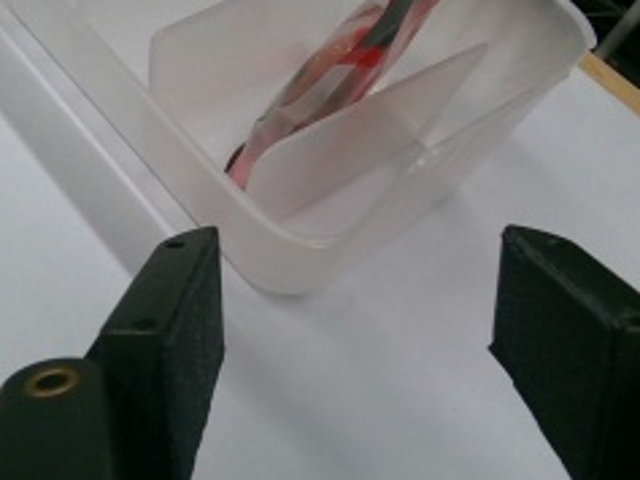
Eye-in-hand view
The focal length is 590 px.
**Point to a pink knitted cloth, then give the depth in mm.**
This photo doesn't show any pink knitted cloth.

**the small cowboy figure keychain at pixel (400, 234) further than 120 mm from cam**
I don't see any small cowboy figure keychain in this image.

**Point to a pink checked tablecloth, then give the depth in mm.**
I can't find the pink checked tablecloth in this picture.

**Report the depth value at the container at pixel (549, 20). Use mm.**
228 mm.

